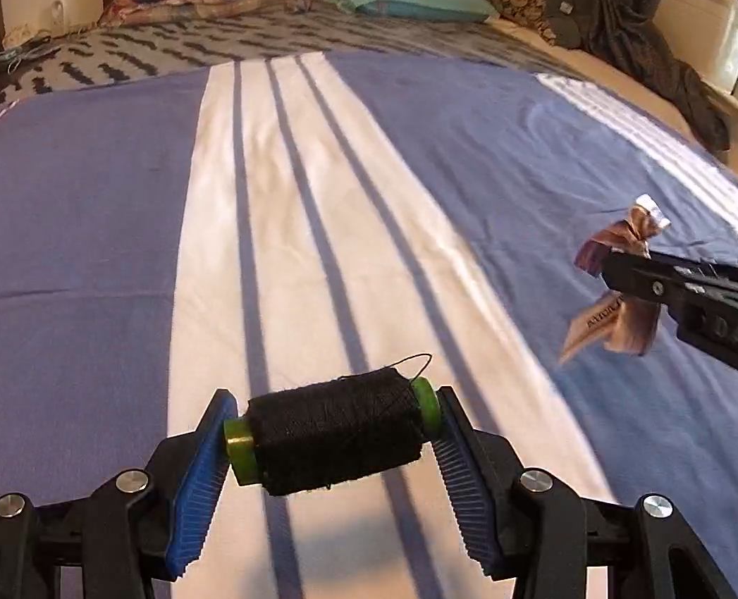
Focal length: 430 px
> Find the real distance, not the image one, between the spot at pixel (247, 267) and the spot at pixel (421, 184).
Around 173 millimetres, point to point.
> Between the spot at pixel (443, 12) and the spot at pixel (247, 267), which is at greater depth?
The spot at pixel (443, 12) is the more distant one.
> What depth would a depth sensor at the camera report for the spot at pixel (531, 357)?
Looks like 238 millimetres.
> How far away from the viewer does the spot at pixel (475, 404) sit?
Looks like 214 millimetres.
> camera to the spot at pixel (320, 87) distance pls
Its depth is about 545 millimetres.
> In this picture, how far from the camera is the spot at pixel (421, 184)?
365 millimetres, roughly.
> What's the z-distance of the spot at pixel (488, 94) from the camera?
605 millimetres from the camera.
